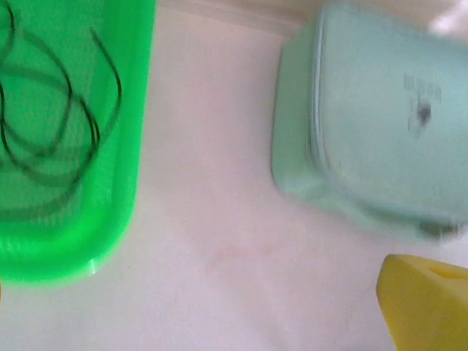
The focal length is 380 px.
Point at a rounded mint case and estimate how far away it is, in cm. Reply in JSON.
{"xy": [392, 117], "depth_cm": 38.9}
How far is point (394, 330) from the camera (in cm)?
8.8
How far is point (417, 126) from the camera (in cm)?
39.5
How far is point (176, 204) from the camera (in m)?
0.395
